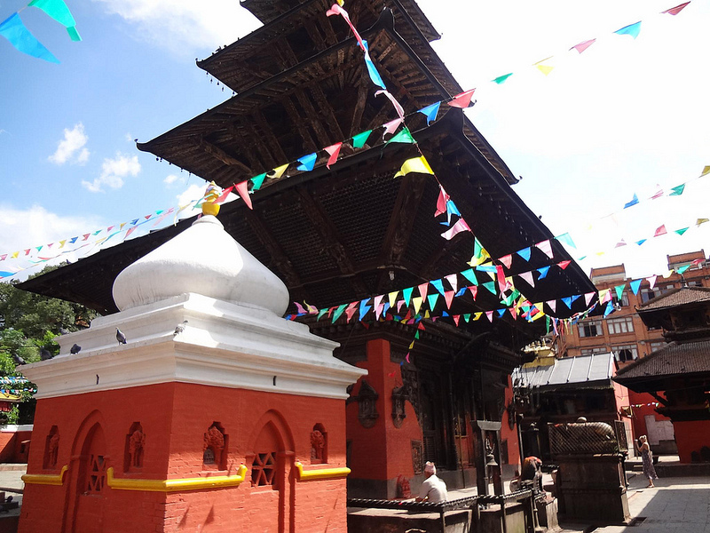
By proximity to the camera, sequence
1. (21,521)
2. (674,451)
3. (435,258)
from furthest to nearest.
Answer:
(674,451) → (435,258) → (21,521)

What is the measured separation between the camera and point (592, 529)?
31.7ft

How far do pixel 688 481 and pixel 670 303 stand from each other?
8.45m

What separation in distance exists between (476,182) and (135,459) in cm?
713

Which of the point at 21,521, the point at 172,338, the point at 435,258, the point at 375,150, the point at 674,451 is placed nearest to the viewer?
the point at 172,338

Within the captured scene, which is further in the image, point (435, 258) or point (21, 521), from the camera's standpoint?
point (435, 258)

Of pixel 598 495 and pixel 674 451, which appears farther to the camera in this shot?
pixel 674 451

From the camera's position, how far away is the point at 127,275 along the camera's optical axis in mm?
6324

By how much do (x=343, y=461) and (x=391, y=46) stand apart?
8.72 meters

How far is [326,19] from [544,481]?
1564 centimetres

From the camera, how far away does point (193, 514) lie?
15.3 ft

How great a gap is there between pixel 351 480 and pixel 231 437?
4.50 m

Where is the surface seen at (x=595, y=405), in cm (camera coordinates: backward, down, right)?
(-2905, 801, 1390)

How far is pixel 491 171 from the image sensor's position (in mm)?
8906

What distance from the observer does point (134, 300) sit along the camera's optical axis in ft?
20.4

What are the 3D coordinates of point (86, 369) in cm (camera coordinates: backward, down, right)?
(-573, 117, -305)

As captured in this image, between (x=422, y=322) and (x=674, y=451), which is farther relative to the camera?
(x=674, y=451)

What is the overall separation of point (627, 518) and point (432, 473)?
4972 millimetres

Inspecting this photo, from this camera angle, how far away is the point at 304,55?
46.2 ft

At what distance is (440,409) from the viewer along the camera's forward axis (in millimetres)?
11539

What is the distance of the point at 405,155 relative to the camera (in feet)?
26.3

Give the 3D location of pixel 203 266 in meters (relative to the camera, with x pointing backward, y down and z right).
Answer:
(-6.02, 0.01, -1.81)

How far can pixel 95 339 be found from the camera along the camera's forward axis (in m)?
6.10
